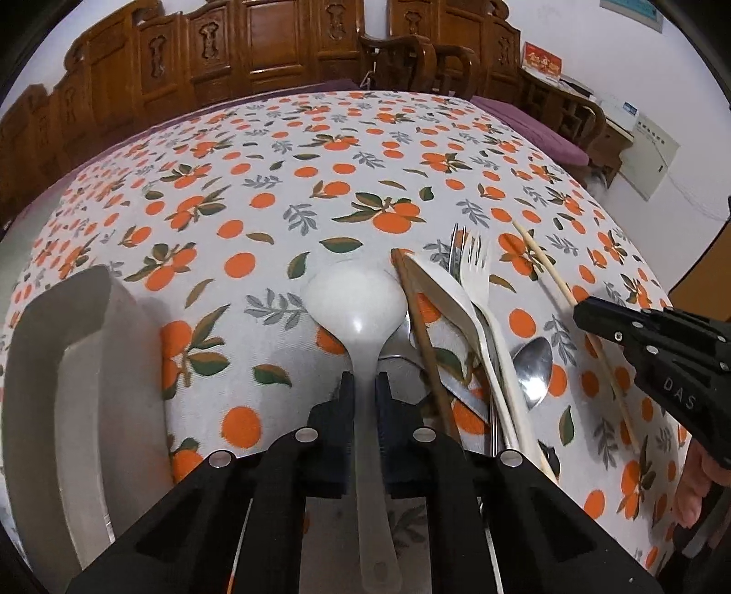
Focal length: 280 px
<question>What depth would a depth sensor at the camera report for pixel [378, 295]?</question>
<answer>Roughly 5.9in from the viewpoint.</answer>
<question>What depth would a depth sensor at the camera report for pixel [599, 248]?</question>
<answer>Roughly 8.6in from the viewpoint.</answer>
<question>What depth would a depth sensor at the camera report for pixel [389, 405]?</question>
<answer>Roughly 3.9in from the viewpoint.</answer>
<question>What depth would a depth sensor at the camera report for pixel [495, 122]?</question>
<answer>Roughly 15.4in from the viewpoint.</answer>
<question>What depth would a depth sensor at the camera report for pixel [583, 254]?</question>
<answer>Roughly 8.1in from the viewpoint.</answer>
